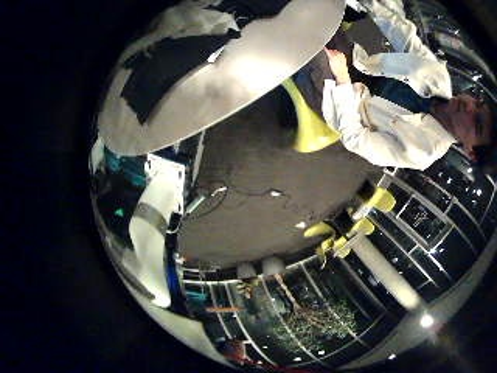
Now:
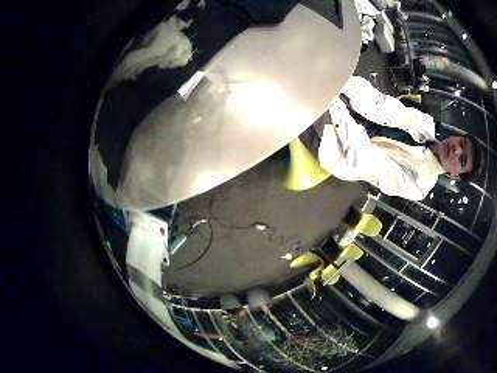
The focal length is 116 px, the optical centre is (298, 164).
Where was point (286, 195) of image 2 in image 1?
[300, 163]
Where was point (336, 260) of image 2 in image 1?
[348, 233]
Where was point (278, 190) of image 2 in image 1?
[292, 158]
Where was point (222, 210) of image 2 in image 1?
[240, 177]
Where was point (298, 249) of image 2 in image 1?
[312, 218]
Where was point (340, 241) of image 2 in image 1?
[354, 215]
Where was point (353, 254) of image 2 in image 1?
[364, 228]
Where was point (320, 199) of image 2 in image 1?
[334, 169]
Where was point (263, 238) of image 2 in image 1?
[278, 205]
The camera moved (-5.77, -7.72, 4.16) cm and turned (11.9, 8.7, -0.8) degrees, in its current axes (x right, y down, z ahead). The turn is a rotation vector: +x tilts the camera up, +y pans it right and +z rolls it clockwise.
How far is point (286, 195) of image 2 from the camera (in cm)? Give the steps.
Same point in image 1: (300, 163)
Lens distortion: small
Without the rotation = (300, 163) rotated by (-11.9, -8.7, 0.8) degrees = (282, 187)
Parallax in y = 187 - 195 = -8 px, too small to triangulate
Depth by eye ≈ 120.6 cm
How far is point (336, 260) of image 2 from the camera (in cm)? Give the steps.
Same point in image 1: (348, 233)
Lens distortion: too large to triangulate
Depth by eye ≈ 219.1 cm
